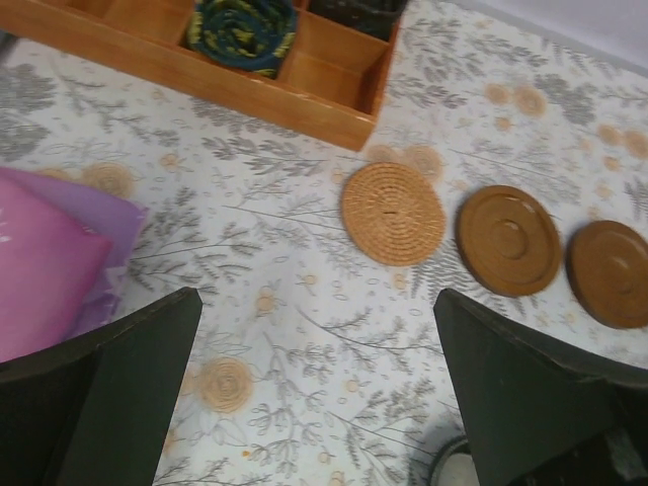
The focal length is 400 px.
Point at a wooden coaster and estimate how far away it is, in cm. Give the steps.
Pixel: (392, 212)
Edges: (368, 166), (416, 262)
Size in the image = sqrt((416 - 368)^2 + (262 - 166)^2) = 107 px
Physical size ≈ 9.7 cm
Distance = focal length * physical size / size in the image = 400 * 9.7 / 107 = 36.3 cm
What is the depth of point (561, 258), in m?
0.372
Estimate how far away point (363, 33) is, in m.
0.353
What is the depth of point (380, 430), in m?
0.299
